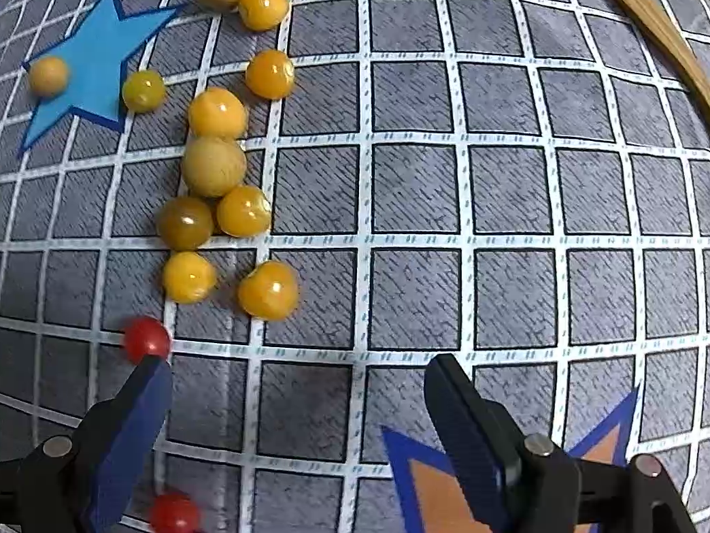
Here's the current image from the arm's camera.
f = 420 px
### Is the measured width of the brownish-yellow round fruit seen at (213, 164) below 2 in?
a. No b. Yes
b

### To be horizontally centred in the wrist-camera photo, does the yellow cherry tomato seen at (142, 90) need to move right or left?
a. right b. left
a

